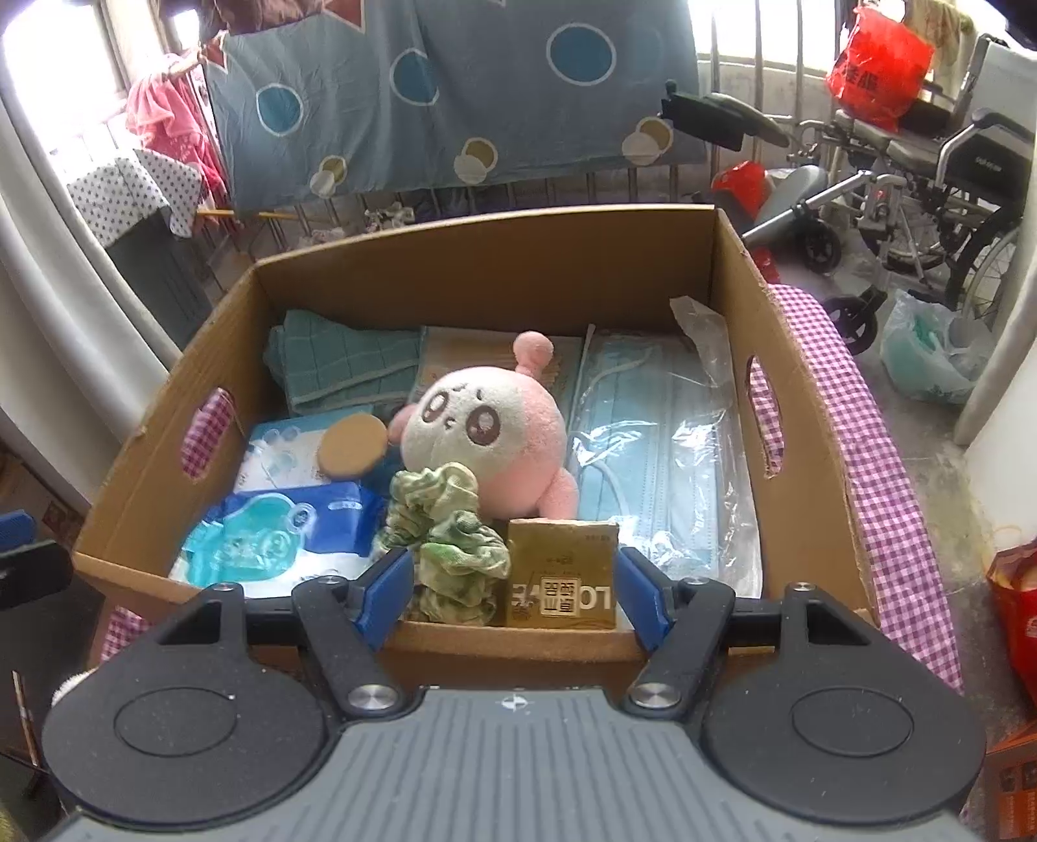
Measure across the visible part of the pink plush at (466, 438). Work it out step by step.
Actual span ≈ 9.3 cm
Endpoints: (401, 450), (564, 422)
Span in pixels = √((564 - 401)² + (450 - 422)²) = 165 px
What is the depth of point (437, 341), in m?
0.369
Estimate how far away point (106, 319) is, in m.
0.802
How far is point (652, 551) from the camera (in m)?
0.245
